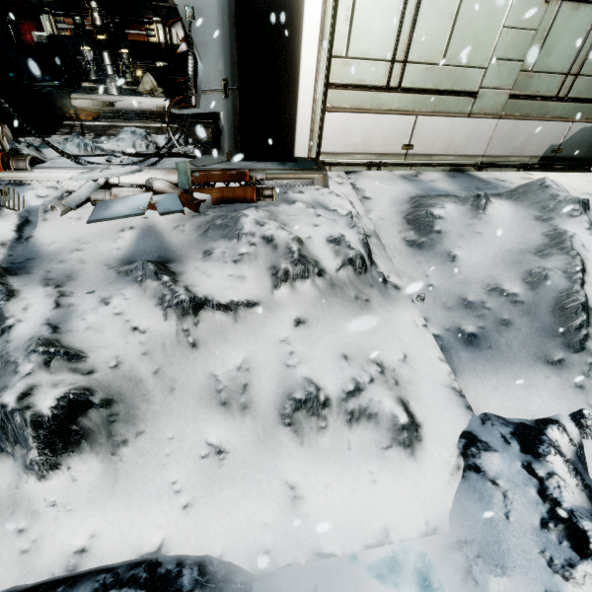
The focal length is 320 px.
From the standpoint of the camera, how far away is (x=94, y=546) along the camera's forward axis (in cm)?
225

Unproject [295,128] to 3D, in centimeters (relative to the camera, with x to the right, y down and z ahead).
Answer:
(-2, -313, 587)

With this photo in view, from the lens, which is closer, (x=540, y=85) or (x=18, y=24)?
(x=540, y=85)

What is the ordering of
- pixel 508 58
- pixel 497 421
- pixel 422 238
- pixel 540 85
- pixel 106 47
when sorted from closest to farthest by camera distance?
pixel 497 421 → pixel 422 238 → pixel 508 58 → pixel 540 85 → pixel 106 47

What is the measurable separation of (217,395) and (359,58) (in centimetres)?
569

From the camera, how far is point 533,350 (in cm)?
370

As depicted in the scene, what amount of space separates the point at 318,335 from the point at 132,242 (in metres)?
2.72

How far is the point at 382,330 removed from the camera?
3.68m

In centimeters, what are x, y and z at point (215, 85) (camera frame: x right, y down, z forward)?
(-126, -329, 487)

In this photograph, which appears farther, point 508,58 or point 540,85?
point 540,85

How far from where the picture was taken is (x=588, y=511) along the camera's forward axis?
252cm

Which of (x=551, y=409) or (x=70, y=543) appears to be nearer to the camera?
(x=70, y=543)

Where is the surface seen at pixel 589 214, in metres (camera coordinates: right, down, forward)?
(4.50, -1.25, 4.94)

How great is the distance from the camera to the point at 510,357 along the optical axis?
3.68m

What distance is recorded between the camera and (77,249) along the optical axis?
12.7ft

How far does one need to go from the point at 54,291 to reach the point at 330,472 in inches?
122

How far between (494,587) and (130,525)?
2678 millimetres

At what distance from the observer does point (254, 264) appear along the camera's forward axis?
3.47 metres

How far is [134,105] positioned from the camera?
33.4 ft

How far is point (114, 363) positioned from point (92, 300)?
2.55 ft

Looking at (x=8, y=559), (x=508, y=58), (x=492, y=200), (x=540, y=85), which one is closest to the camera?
(x=8, y=559)

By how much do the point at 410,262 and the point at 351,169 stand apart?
276cm

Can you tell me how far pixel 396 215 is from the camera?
5434 mm
